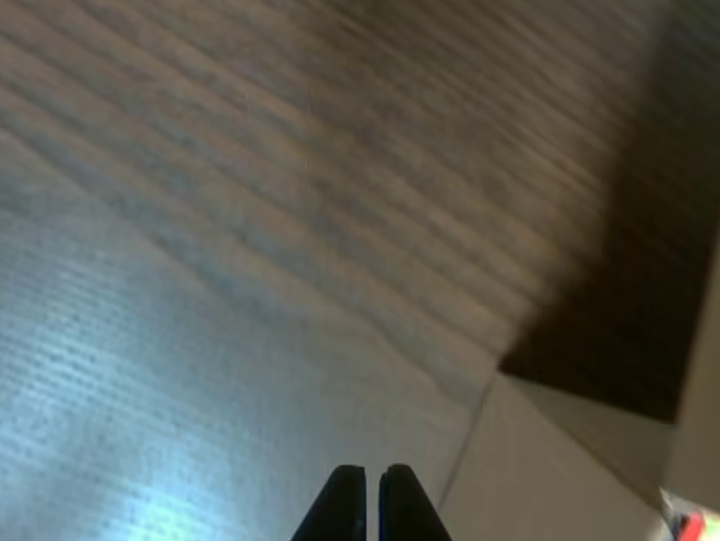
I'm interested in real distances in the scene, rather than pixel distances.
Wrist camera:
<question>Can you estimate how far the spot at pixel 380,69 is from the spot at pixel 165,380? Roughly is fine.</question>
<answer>~13 cm</answer>
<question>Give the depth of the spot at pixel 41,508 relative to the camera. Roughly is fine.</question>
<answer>~21 cm</answer>
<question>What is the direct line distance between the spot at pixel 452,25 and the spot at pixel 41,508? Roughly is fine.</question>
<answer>~22 cm</answer>
